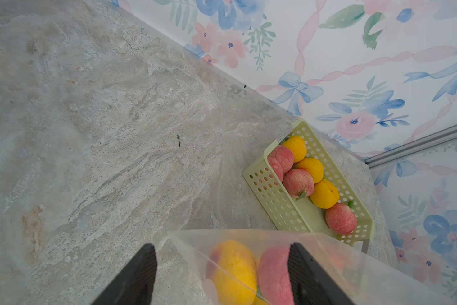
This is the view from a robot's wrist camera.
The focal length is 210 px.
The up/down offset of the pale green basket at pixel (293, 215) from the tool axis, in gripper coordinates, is 0.213m down.
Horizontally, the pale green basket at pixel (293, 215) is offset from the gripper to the right.
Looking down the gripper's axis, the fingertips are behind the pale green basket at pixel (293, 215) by 0.216m.
